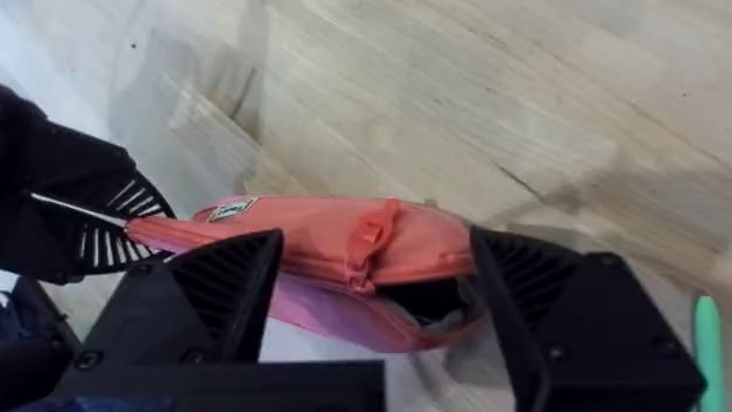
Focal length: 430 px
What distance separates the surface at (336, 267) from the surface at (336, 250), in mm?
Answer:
~9 mm
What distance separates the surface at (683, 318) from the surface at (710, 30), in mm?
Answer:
~144 mm
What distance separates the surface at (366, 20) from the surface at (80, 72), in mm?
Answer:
~325 mm
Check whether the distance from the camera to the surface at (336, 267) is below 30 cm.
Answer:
Yes
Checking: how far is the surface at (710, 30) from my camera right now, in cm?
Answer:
~21.1 cm
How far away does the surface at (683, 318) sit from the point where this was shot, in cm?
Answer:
~21.6 cm
